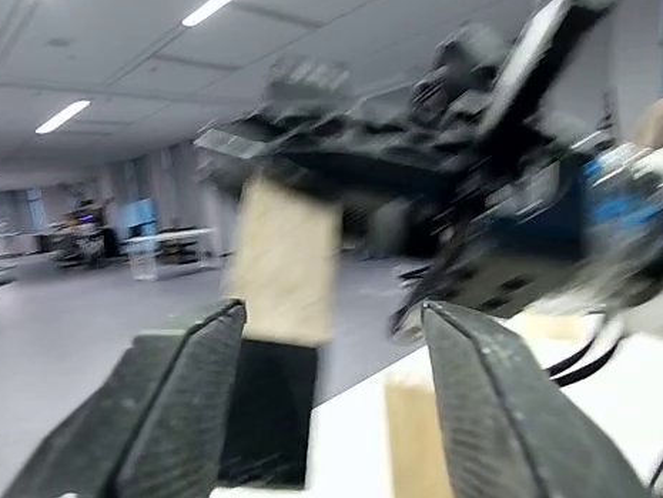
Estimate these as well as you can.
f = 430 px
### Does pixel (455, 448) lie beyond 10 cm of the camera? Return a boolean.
False

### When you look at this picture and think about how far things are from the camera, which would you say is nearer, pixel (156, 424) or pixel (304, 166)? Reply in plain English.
For pixel (156, 424) versus pixel (304, 166), closer to the camera is pixel (156, 424).

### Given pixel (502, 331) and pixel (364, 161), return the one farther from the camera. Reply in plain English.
Of pixel (502, 331) and pixel (364, 161), the more remote from the camera is pixel (364, 161).

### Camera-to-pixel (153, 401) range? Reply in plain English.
From the viewpoint of this photo, pixel (153, 401) is 6.0 cm away.

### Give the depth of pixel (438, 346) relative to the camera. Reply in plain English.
Measured from the camera, pixel (438, 346) is 8.5 cm away.

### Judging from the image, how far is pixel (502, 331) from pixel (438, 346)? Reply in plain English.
Between pixel (502, 331) and pixel (438, 346), the distance is 1.4 cm.

